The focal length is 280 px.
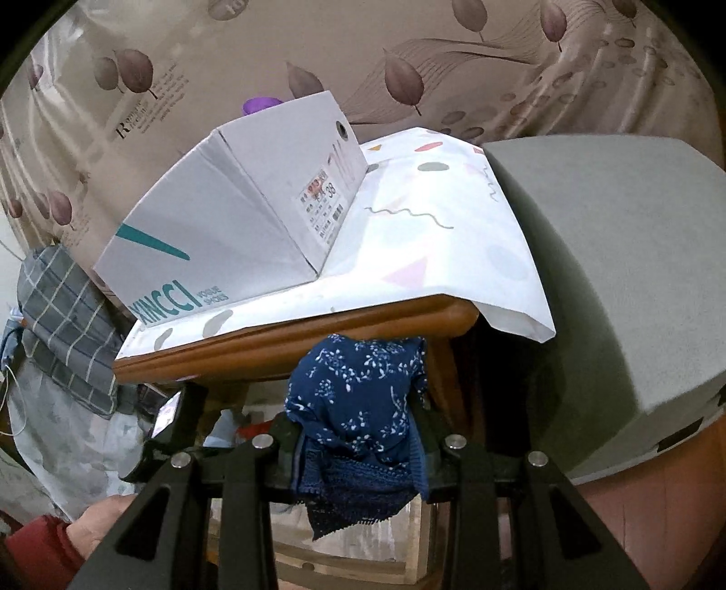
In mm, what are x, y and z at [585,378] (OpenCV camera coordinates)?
(154, 44, 139)

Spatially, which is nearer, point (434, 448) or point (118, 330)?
point (434, 448)

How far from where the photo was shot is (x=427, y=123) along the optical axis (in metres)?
0.37

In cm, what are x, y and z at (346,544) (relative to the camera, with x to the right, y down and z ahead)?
(-1.3, 25.6, 23.1)

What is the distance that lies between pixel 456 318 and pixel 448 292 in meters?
0.01

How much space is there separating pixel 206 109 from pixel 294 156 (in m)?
0.39

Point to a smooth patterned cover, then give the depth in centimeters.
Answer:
[431, 236], 15.7 centimeters

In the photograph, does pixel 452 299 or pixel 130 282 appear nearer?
pixel 452 299

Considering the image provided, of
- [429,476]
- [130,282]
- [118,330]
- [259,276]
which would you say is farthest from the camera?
[118,330]

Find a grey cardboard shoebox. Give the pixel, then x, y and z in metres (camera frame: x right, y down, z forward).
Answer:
[227, 213], at (-0.078, -0.059, 0.145)

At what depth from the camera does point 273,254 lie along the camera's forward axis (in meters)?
0.17

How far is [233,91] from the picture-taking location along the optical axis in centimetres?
32.9

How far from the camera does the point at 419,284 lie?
0.435 feet

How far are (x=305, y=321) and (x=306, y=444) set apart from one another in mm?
86

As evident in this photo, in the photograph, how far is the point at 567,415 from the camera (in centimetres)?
17.5

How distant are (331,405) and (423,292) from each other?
70 millimetres

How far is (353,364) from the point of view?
0.10 m

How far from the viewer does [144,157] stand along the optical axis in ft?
1.33

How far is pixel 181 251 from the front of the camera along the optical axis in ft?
0.56
